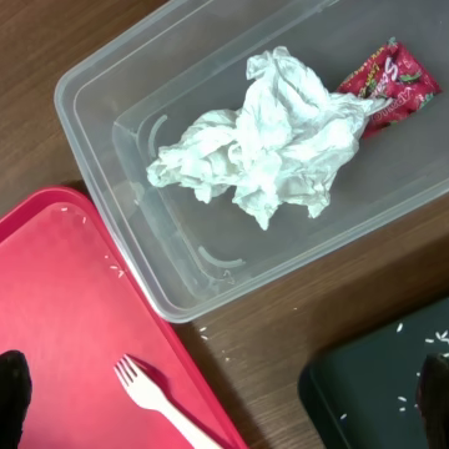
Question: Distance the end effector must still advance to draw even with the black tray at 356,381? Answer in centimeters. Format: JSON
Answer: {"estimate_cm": 17}

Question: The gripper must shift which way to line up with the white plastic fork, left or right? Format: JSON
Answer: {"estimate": "left"}

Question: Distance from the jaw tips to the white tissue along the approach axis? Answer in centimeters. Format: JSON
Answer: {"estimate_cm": 23}

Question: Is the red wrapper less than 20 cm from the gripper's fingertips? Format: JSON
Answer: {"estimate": false}

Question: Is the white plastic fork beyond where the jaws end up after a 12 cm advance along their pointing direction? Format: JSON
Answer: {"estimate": true}

